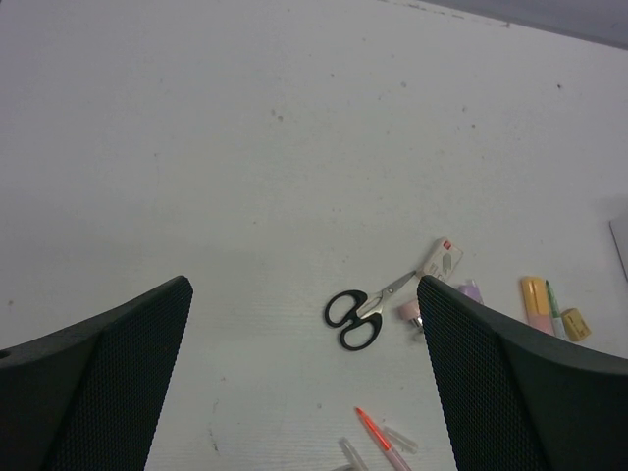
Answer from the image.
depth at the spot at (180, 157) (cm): 40
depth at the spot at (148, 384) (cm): 11
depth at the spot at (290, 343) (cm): 37
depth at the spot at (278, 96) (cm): 45
